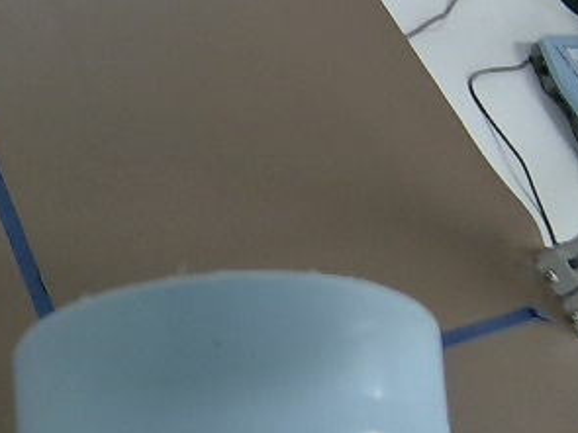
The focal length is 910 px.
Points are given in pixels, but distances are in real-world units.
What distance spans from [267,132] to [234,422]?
0.49 meters

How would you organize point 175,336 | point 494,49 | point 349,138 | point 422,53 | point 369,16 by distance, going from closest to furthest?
point 175,336, point 349,138, point 369,16, point 422,53, point 494,49

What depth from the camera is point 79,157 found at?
50.1 cm

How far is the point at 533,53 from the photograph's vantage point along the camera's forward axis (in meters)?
1.09

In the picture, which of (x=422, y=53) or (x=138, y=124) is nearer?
(x=138, y=124)

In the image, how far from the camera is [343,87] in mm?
675

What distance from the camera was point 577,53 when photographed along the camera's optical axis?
109.1cm

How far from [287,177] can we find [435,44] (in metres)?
0.47

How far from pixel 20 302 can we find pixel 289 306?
0.33m

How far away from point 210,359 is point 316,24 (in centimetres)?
60.3

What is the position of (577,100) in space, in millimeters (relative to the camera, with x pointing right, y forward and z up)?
(308, 1031, 125)

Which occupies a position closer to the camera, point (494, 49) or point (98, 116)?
point (98, 116)

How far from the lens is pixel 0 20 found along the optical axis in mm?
526

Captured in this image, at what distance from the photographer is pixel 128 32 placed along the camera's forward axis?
58.0 centimetres

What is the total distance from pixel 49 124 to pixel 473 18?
2.254 ft

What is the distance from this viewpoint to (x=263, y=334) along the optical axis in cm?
12.6

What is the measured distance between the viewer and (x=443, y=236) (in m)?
0.64

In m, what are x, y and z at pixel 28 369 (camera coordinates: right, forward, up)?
(-0.041, 0.139, -0.024)

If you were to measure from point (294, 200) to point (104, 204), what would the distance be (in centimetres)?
13.6

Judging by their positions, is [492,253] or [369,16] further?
[369,16]

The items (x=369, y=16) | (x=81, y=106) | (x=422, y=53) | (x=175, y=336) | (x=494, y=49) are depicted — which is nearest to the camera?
(x=175, y=336)

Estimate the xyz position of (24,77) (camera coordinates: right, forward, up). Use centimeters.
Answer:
(-15.3, 51.0, 8.1)

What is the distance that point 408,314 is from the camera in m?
0.14
